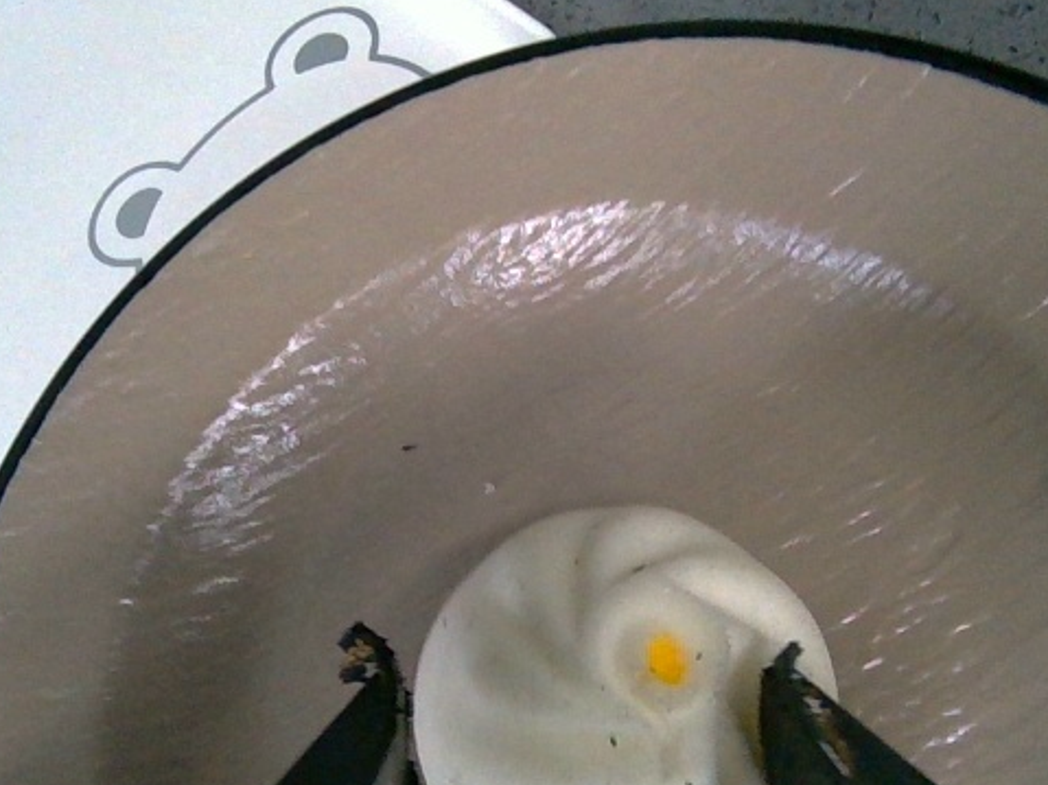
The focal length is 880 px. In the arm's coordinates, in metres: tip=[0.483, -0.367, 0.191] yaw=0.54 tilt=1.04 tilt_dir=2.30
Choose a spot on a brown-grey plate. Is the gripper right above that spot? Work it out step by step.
Brown-grey plate: at (839, 296)
Going straight down, the gripper lands at: (572, 695)
Offset right in the image ≈ 0.042 m
Offset up in the image ≈ 0.069 m
Image right, in the arm's axes = (cos(yaw), sin(yaw)) = (cos(0.54), sin(0.54)) = (0.858, 0.514)
Image up, in the arm's axes = (-sin(yaw), cos(yaw)) = (-0.514, 0.858)
Move = offset right * image right + offset up * image up = 0.042 * (0.858, 0.514) + 0.069 * (-0.514, 0.858) = (0.001, 0.081) m
Target = tip + move = (0.483, -0.367) + (0.001, 0.081) = (0.484, -0.286) m
Distance to move = sqrt(0.001^2 + 0.081^2) = 0.081 m
Lined up (within 0.02 m)? 0.081 >= 0.02, so no
